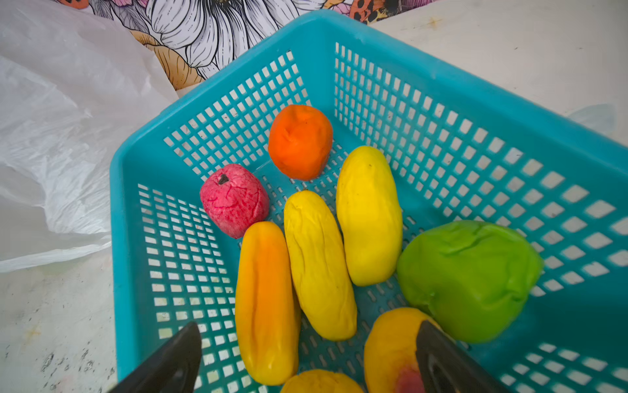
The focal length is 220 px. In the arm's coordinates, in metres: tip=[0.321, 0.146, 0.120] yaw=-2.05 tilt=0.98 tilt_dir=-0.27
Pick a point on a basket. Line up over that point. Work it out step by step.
Basket: at (442, 85)
Going straight down, the gripper lands at: (337, 332)
Offset right in the picture ~ 0.091 m
Offset up in the picture ~ 0.134 m
Picture right, in the arm's axes = (cos(yaw), sin(yaw)) = (cos(-2.05), sin(-2.05)) = (-0.461, -0.887)
Picture up, in the arm's axes = (-sin(yaw), cos(yaw)) = (0.887, -0.461)
Move = offset right * picture right + offset up * picture up = 0.091 * (-0.461, -0.887) + 0.134 * (0.887, -0.461) = (0.077, -0.142) m
Target = tip + move = (0.321, 0.146) + (0.077, -0.142) = (0.398, 0.004) m
Distance to move = sqrt(0.077**2 + (-0.142)**2) = 0.162 m
Lined up before moving (within 0.02 m)? 0.162 >= 0.02, so no
